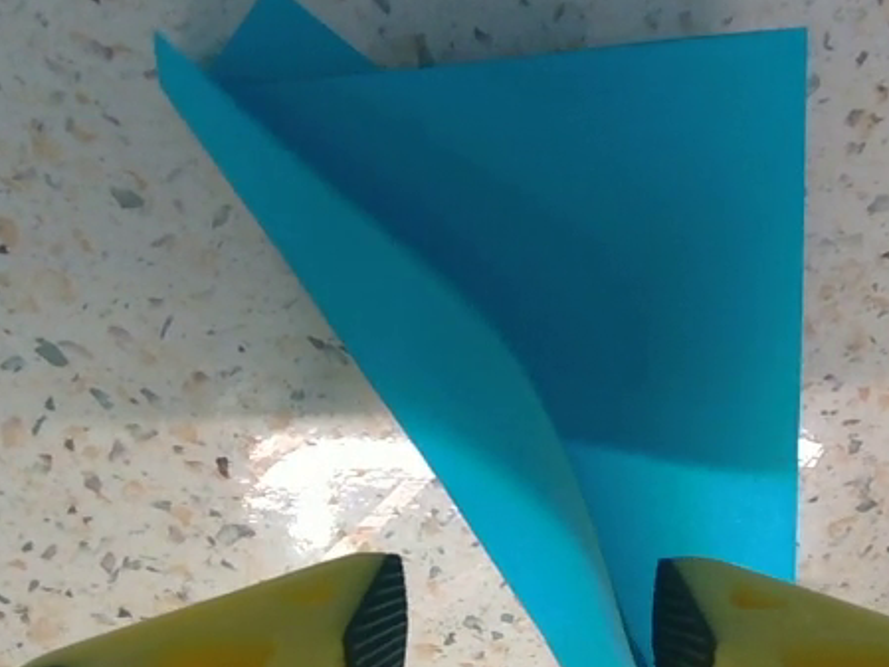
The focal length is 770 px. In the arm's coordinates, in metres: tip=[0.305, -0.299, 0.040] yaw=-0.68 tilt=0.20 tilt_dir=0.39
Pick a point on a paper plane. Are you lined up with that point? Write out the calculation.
Paper plane: pixel (579, 289)
Spot straight below the gripper: (515, 489)
Error right in the picture ≈ 0.009 m
Error up in the picture ≈ 0.030 m
Picture right, in the arm's axes = (cos(yaw), sin(yaw)) = (cos(-0.68), sin(-0.68)) = (0.778, -0.629)
Picture up, in the arm's axes = (-sin(yaw), cos(yaw)) = (0.629, 0.778)
Move = error right × picture right + error up × picture up = 0.009 × (0.778, -0.629) + 0.030 × (0.629, 0.778) = (0.026, 0.018) m
Target = tip + move = (0.305, -0.299) + (0.026, 0.018) = (0.331, -0.281) m
Distance to move = √(0.026² + 0.018²) = 0.032 m
Lined up (within 0.02 m)? 0.032 ≥ 0.02, so no
